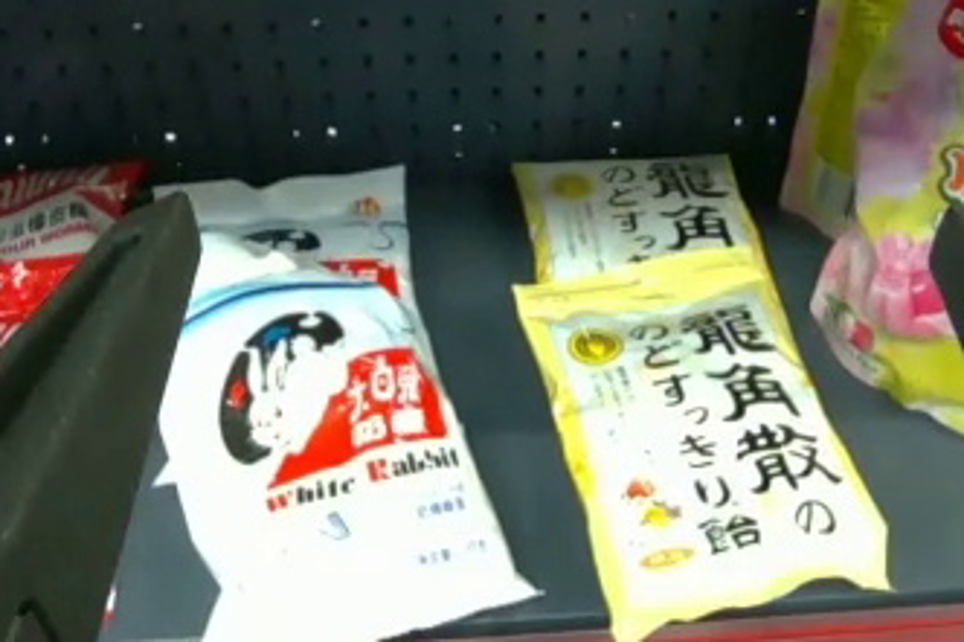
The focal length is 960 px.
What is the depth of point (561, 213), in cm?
47.3
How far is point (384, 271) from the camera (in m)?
0.439
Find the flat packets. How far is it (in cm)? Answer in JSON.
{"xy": [692, 390], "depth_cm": 39.1}
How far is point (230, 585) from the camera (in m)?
0.328
